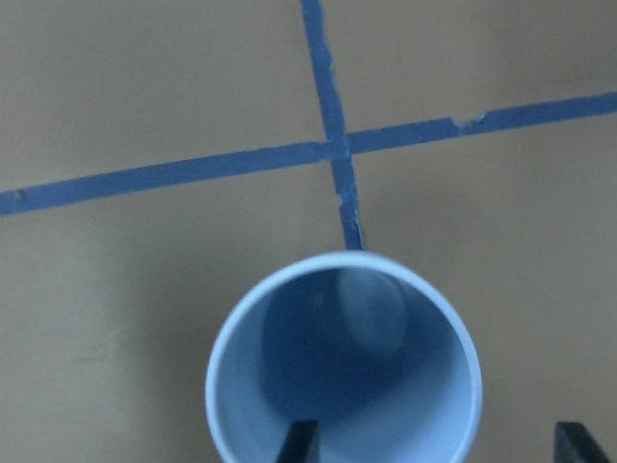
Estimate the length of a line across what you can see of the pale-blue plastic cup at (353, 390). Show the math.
Physical size ≈ 8.8 cm
Endpoints: (224, 322), (467, 451)
Size in pixels = √((467 − 224)² + (451 − 322)²) = 275 px
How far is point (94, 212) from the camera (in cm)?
26.6
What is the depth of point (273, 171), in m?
0.271
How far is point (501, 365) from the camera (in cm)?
29.5
